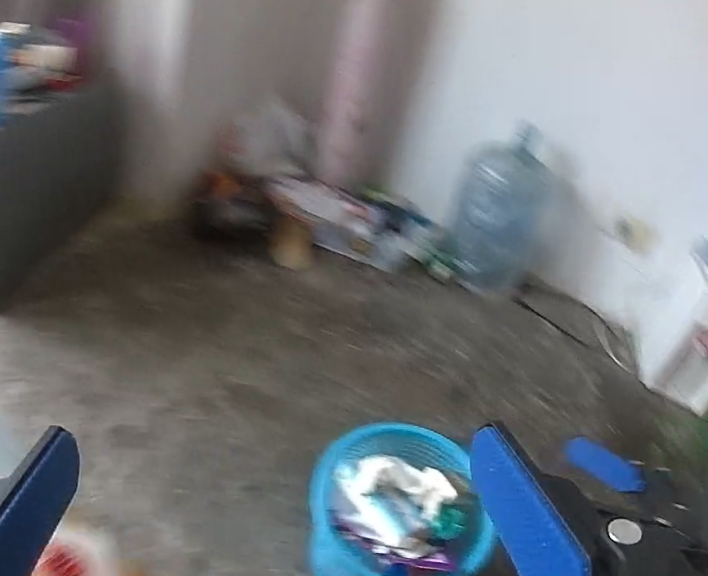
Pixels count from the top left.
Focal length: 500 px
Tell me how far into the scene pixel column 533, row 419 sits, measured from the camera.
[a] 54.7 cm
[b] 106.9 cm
b
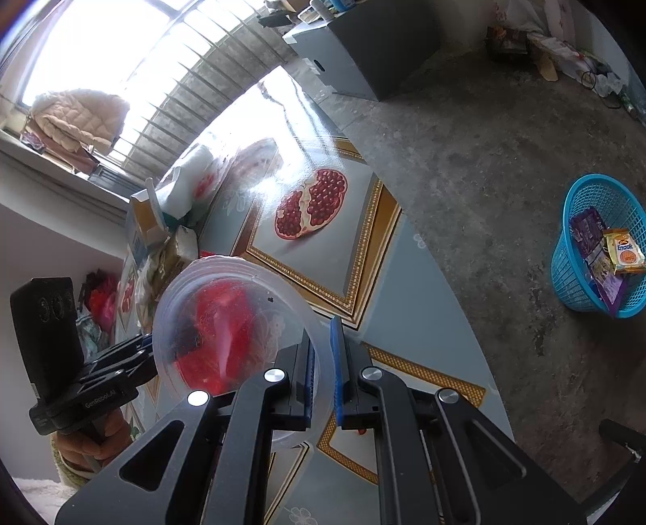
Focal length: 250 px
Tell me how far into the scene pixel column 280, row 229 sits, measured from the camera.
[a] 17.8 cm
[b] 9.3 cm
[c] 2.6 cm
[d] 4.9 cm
a
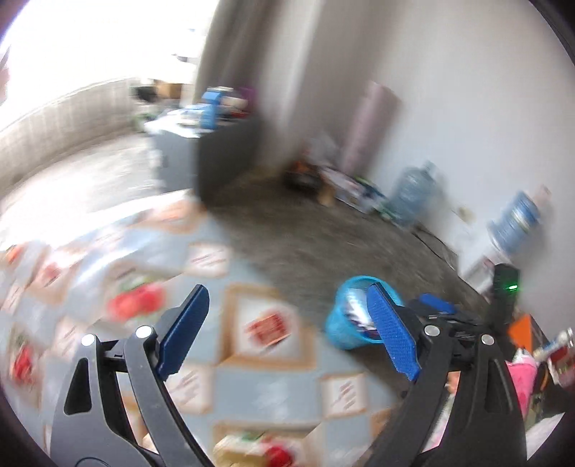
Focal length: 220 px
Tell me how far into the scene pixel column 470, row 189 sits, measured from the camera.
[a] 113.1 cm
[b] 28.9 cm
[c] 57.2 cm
a
